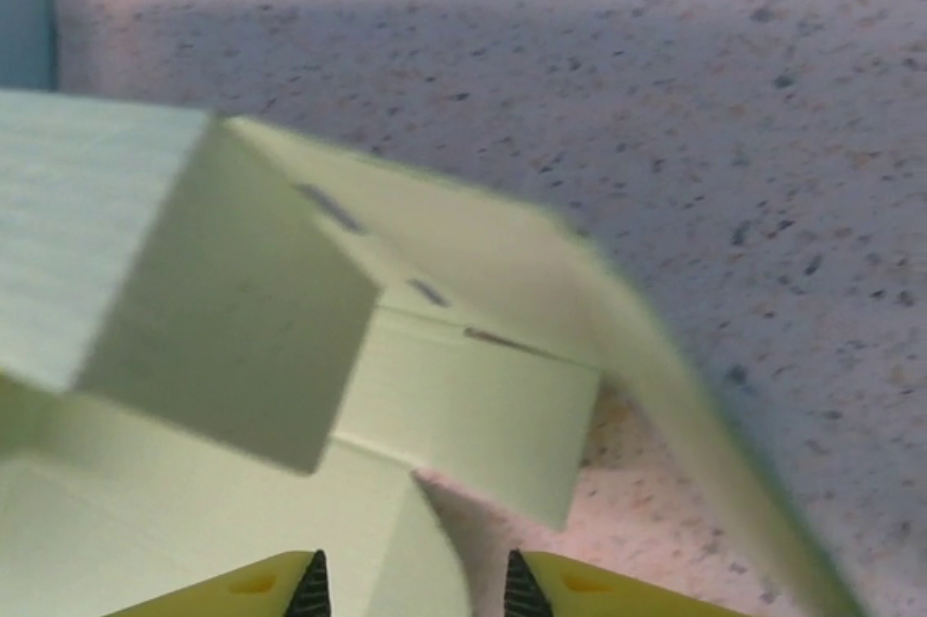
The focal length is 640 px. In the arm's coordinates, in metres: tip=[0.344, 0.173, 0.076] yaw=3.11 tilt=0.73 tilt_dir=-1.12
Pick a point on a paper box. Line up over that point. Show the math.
Paper box: at (44, 258)
Going straight down, the gripper lands at: (524, 531)
Gap right in the picture ≈ -0.032 m
Gap up in the picture ≈ 0.043 m
Picture right, in the arm's axes = (cos(yaw), sin(yaw)) = (cos(3.11), sin(3.11)) = (-1.000, 0.032)
Picture up, in the arm's axes = (-sin(yaw), cos(yaw)) = (-0.032, -1.000)
Move = gap right × picture right + gap up × picture up = -0.032 × (-1.000, 0.032) + 0.043 × (-0.032, -1.000) = (0.031, -0.044) m
New position = tip + move = (0.344, 0.173) + (0.031, -0.044) = (0.375, 0.129) m
Length of the move = √(0.031² + (-0.044)²) = 0.054 m
Lined up before moving (within 0.02 m)? 0.054 ≥ 0.02, so no
